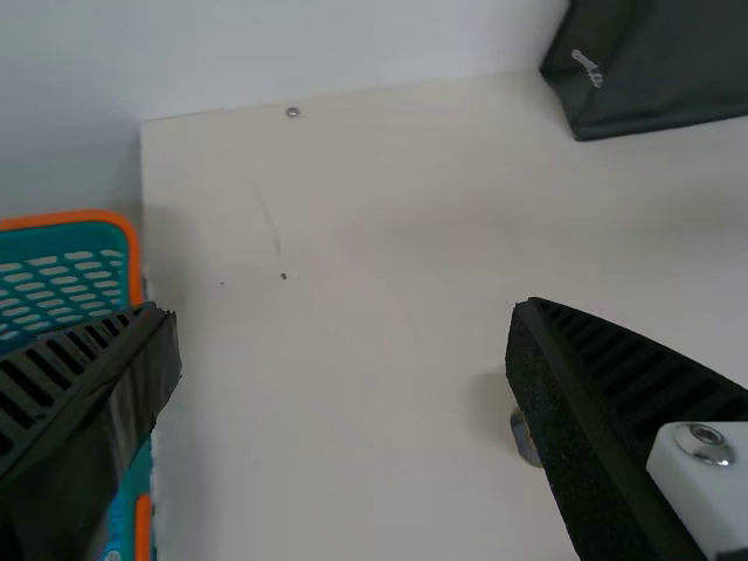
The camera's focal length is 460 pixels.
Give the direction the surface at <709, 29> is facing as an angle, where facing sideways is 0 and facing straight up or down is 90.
3 deg
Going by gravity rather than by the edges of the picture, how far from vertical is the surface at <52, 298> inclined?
8 deg
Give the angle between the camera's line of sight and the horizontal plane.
66 deg
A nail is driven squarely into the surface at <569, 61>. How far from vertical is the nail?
88 deg
